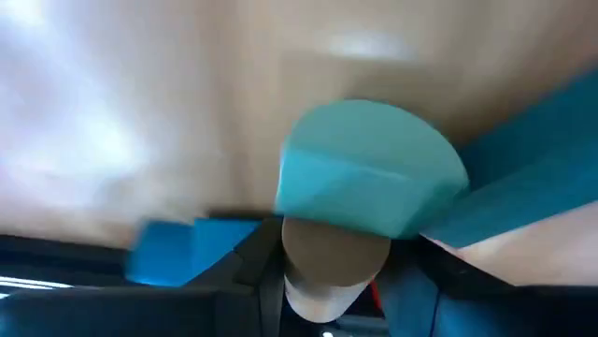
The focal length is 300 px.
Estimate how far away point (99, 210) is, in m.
0.13
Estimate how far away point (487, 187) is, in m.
0.07
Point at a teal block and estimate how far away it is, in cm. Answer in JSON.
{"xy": [368, 178], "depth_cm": 6.3}
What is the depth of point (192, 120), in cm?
8.2
